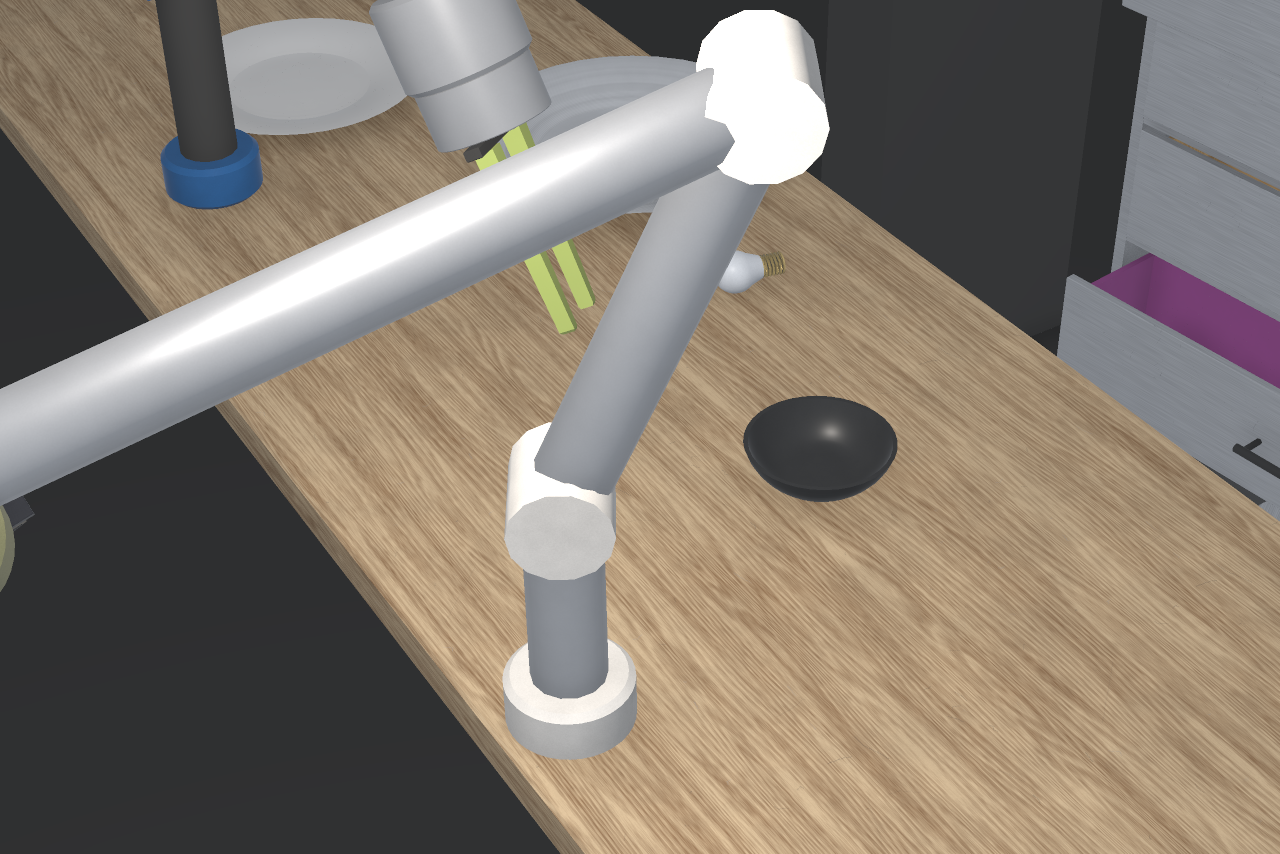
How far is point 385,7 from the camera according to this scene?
1108mm

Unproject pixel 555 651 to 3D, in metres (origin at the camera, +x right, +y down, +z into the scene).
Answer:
(-0.045, 0.120, 1.133)

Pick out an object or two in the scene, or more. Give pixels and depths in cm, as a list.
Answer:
- plate [308, 75]: 179.2 cm

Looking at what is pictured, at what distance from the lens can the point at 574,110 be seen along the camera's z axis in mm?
1734

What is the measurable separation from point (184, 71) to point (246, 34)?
272 mm

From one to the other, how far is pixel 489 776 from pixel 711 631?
1213 millimetres

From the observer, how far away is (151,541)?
2.74 metres

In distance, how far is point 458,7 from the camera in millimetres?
1100

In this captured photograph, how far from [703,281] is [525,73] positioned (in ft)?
0.67

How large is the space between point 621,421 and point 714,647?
240 mm

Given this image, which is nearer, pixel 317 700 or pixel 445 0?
pixel 445 0

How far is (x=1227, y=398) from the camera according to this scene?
2.47 meters

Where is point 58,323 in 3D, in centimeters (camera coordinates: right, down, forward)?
(-86.0, -15.3, 314.4)

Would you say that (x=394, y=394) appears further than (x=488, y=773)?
No

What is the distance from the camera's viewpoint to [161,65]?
181.9 cm

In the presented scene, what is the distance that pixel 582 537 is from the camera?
1.07 meters

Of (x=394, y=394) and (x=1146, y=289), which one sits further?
(x=1146, y=289)

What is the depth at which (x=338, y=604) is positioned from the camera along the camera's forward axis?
264.2 cm
